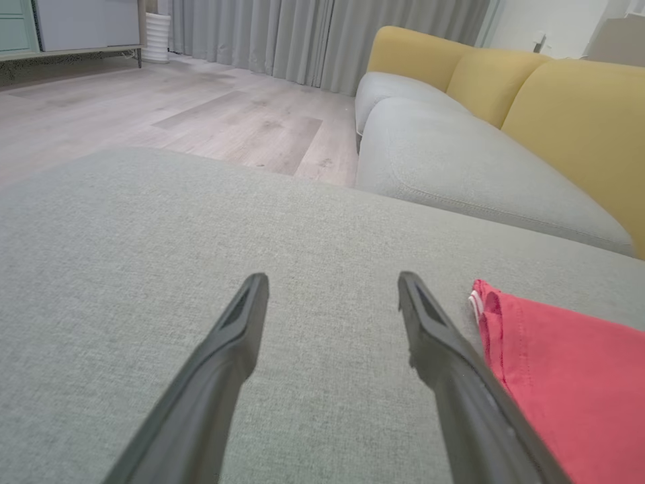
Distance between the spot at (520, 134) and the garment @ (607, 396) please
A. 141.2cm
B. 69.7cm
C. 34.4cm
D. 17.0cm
A.
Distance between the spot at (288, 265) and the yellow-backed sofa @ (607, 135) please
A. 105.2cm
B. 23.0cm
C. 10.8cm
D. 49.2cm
A.
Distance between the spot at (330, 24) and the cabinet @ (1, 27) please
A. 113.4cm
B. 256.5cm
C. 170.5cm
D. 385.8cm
B.
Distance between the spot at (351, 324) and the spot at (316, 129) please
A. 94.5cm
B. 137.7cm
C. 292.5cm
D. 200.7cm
D.
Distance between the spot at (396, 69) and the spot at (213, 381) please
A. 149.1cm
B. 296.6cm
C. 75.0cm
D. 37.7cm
B.
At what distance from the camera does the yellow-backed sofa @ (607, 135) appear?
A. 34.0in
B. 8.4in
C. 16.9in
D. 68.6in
A.
